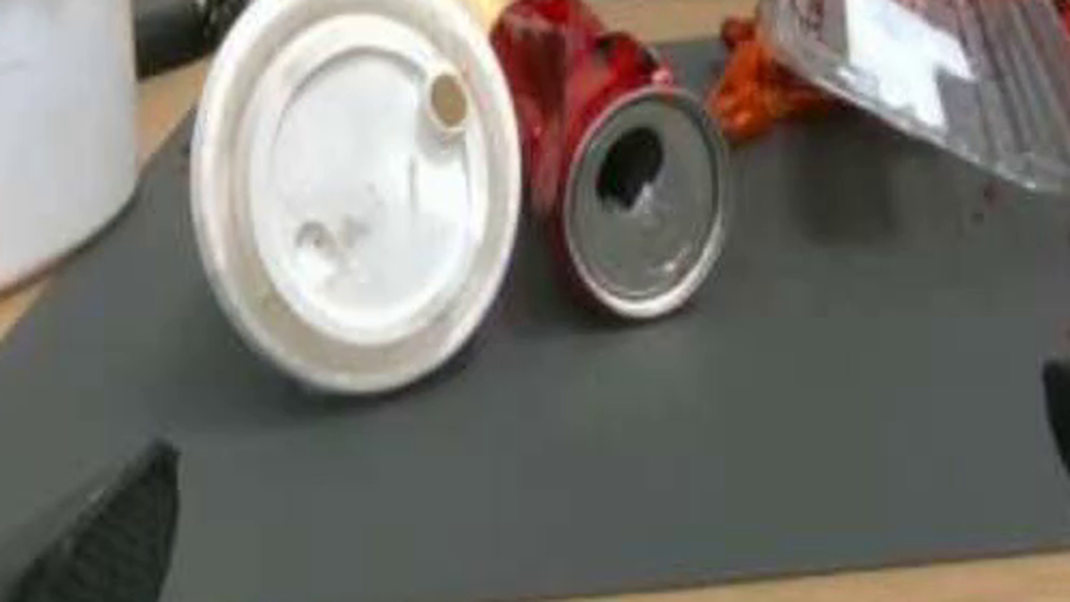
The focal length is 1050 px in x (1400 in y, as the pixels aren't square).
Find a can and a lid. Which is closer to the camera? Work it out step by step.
Can: at (628, 186), depth: about 31.3 cm
Lid: at (357, 126), depth: about 27.4 cm
Comparison: 27.4 < 31.3
Closer: lid
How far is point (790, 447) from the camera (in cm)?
25.6
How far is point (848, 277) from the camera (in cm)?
32.7
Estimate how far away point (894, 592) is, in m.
0.212
